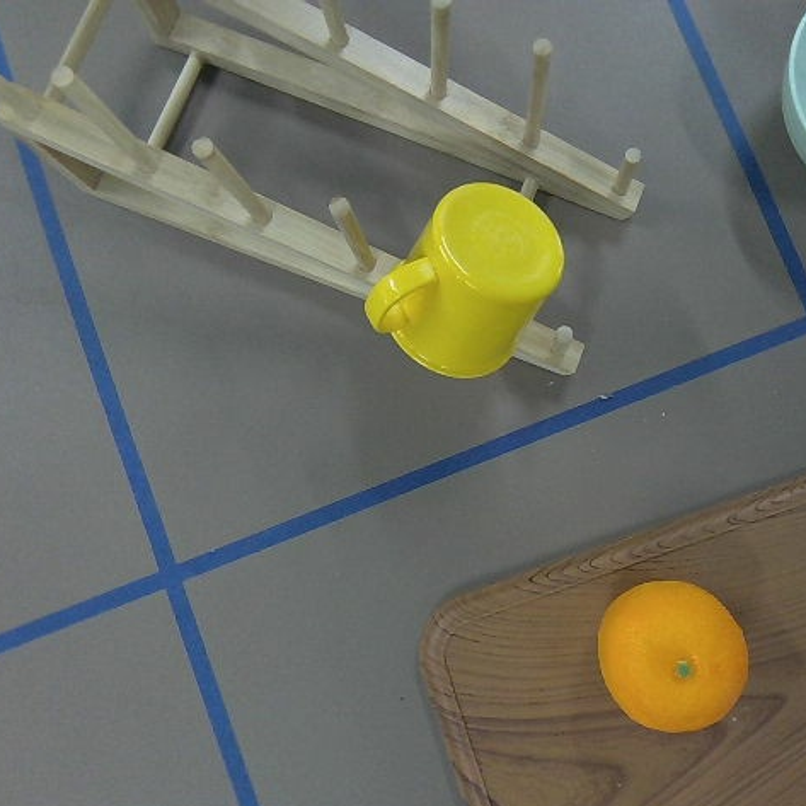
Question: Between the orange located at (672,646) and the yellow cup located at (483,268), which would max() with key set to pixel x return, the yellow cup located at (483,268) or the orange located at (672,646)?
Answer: the orange

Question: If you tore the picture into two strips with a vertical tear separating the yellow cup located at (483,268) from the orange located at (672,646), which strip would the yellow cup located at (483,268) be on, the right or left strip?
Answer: left

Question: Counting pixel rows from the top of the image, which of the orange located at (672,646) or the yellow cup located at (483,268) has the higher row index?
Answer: the orange

